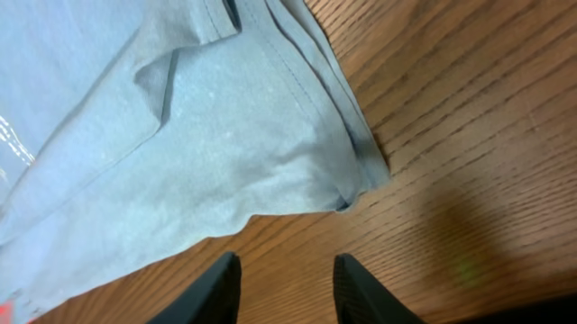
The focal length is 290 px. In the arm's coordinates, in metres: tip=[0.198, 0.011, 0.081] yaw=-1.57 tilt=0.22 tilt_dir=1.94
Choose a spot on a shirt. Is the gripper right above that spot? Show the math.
Shirt: pixel (352, 175)
Where the gripper would land: (316, 154)
Gap right in the picture: about 0.021 m
Gap up in the picture: about -0.011 m
Picture right, in the arm's axes = (cos(yaw), sin(yaw)) = (cos(-1.57), sin(-1.57)) = (0.001, -1.000)
Picture up, in the arm's axes = (-sin(yaw), cos(yaw)) = (1.000, 0.001)
Move = gap right * picture right + gap up * picture up = 0.021 * (0.001, -1.000) + (-0.011) * (1.000, 0.001) = (-0.011, -0.021) m
New position = tip + move = (0.198, 0.011) + (-0.011, -0.021) = (0.187, -0.010) m
Distance to move = sqrt((-0.011)^2 + (-0.021)^2) = 0.024 m
Lined up (within 0.02 m)? 0.024 >= 0.02, so no
